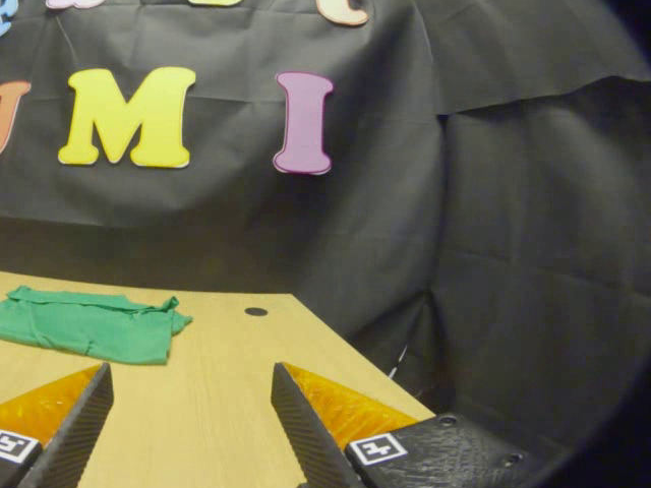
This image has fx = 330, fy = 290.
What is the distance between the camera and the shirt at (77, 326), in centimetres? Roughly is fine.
43 cm.
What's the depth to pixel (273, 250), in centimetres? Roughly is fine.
82 cm.
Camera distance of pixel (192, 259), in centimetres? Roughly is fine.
75 cm.
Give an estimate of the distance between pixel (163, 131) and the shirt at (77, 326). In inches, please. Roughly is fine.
21 in.
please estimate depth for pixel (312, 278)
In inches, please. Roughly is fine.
34 in.
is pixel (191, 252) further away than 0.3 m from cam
Yes.
